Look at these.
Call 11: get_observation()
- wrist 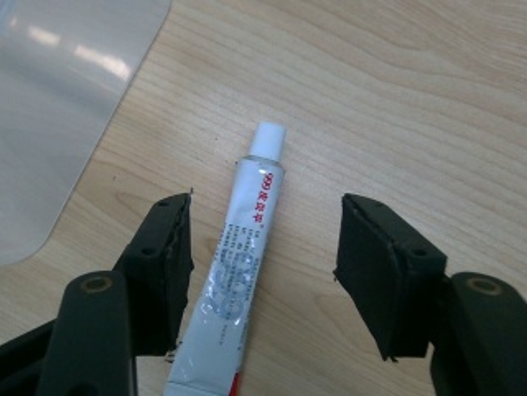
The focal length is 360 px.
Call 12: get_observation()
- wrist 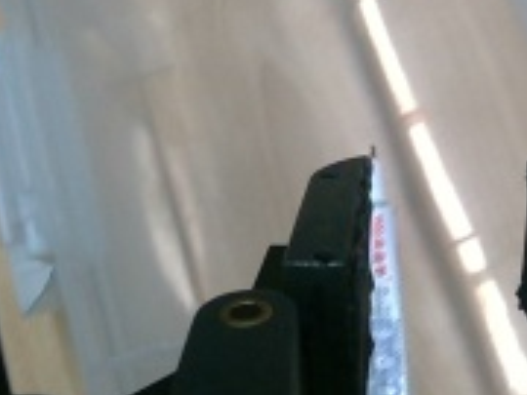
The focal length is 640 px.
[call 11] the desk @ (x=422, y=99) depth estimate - 18.0 centimetres.
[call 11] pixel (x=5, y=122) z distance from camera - 17.1 centimetres.
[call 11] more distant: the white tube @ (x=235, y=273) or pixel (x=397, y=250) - The white tube @ (x=235, y=273).
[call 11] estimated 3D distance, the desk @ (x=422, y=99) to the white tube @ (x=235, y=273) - 12.3 centimetres.
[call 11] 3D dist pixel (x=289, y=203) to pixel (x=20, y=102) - 14.5 centimetres.
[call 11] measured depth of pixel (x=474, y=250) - 17.9 centimetres.
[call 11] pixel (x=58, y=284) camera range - 17.2 centimetres.
